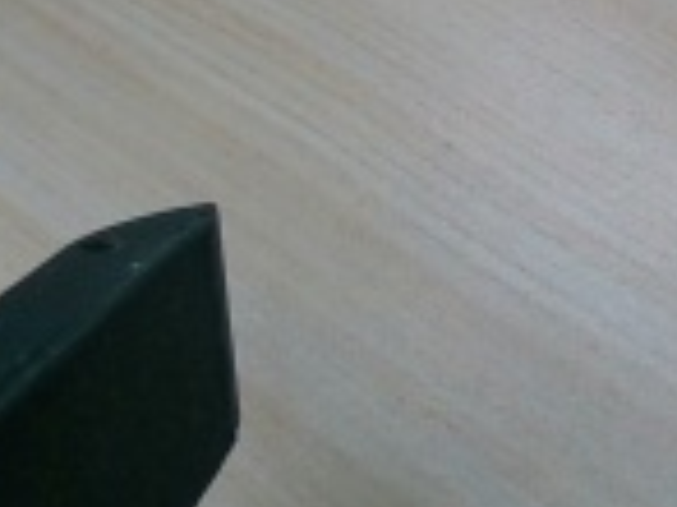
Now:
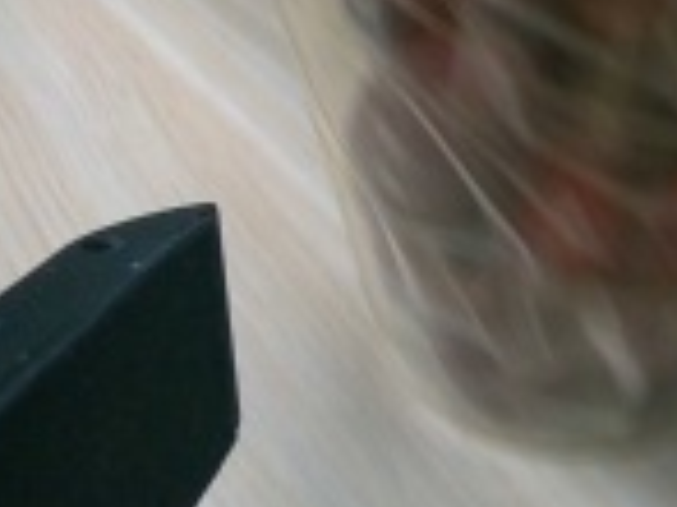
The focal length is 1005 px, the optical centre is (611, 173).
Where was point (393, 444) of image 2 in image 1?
out of view
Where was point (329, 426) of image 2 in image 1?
out of view
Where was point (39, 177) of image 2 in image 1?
out of view
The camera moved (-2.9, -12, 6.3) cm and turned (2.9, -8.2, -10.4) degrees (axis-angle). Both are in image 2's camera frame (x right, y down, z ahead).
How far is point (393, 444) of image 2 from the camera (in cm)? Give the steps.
Same point in image 1: out of view, so can't triangulate
Depth by eye ≈ 14.2 cm
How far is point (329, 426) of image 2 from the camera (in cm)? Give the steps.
Same point in image 1: out of view, so can't triangulate
Depth by eye ≈ 14.3 cm
